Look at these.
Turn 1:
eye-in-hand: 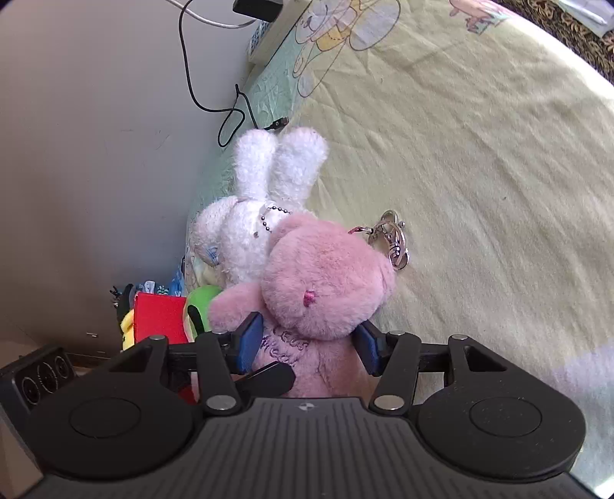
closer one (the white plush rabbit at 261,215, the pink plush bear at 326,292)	the pink plush bear
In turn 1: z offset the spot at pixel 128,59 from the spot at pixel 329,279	26.5 cm
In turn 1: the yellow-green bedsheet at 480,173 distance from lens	11.6 cm
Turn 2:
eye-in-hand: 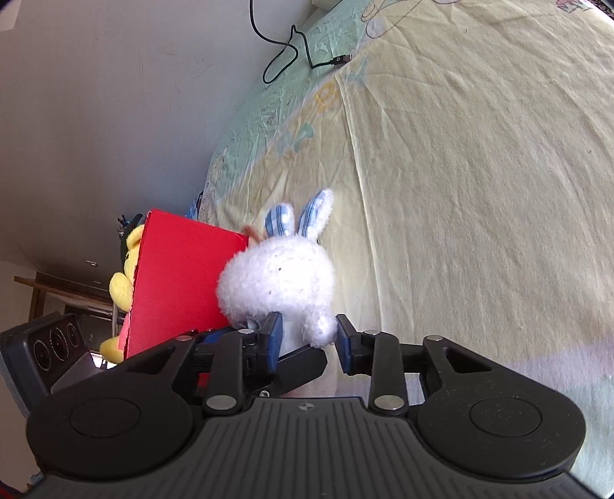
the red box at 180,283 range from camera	28.6 cm
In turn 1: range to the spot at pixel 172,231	87.0 cm
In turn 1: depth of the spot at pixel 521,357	8.7 cm
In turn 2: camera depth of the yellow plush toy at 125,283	25.7 cm
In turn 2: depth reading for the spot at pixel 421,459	3.7 cm
